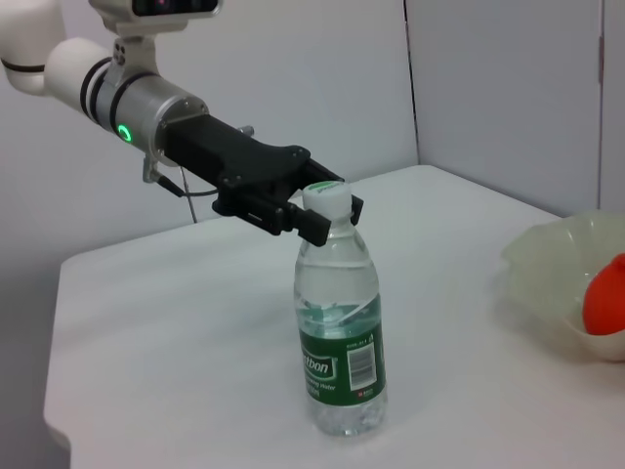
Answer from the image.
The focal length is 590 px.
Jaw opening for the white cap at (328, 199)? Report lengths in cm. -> Something like 3.2cm.
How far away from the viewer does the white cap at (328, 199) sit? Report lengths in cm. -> 38.2cm.
